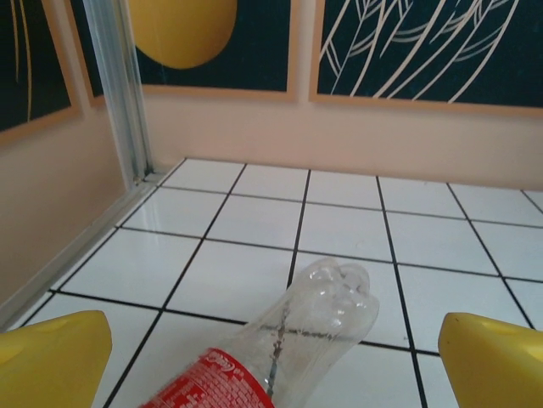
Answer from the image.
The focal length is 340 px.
distance from camera to the spot at (316, 21) - 41.8 cm
farther from camera (the spot at (225, 132) vs the spot at (450, 215)) - the spot at (225, 132)
lens-to-spot at (195, 198) distance - 43.4 cm
farther of the spot at (82, 110) and the spot at (154, 264) - the spot at (82, 110)
the spot at (259, 199) z distance from camera - 43.5 cm
d(the spot at (154, 264), the spot at (82, 110)) - 24.2 cm
